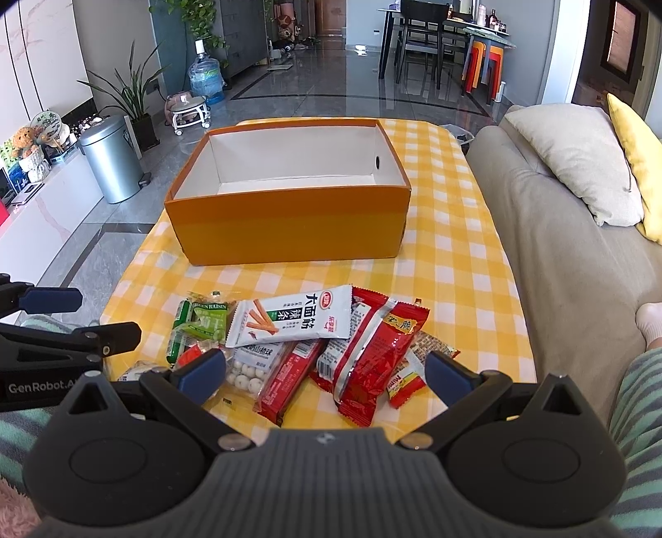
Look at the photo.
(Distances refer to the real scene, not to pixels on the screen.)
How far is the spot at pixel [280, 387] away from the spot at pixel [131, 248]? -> About 1.059 metres.
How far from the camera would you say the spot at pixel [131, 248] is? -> About 1.031 metres.
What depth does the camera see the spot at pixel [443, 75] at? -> About 2.721 metres.
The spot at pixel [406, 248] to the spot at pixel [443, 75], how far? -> About 3.395 metres.
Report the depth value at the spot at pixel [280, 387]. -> About 0.287 metres.
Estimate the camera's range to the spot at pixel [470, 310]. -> About 0.358 metres.
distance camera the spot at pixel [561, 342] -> About 0.396 metres.
